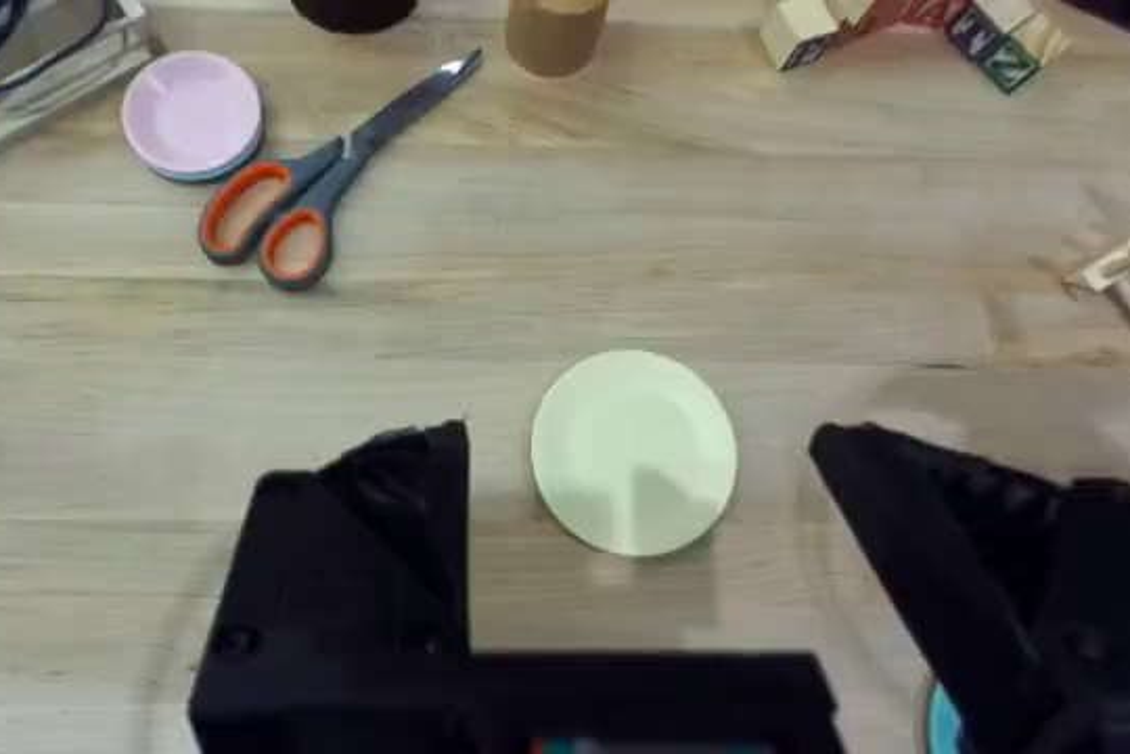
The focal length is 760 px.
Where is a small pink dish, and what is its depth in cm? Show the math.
Position in the image: (193, 114)
Endpoints: (120, 117), (264, 117)
Size in the image = 264 - 120 = 144 px
Real size ≈ 8.3 cm
Distance = focal length × real size / size in the image = 760 × 8.3 / 144 = 43.8 cm
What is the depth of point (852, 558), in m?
0.423
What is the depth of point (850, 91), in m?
0.494
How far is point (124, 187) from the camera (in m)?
0.454
